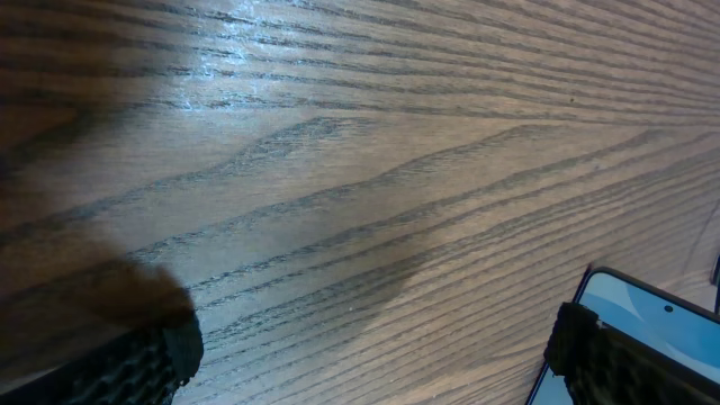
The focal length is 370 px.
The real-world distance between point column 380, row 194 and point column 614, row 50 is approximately 11.6 cm.
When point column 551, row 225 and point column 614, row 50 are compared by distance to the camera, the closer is point column 614, row 50.
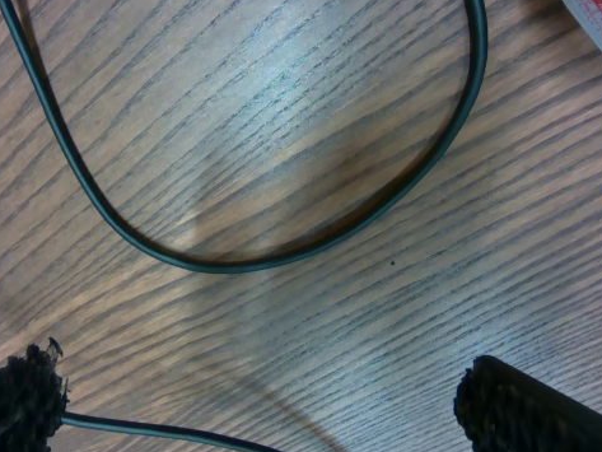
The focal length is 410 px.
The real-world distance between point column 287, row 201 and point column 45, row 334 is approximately 13.3 cm.
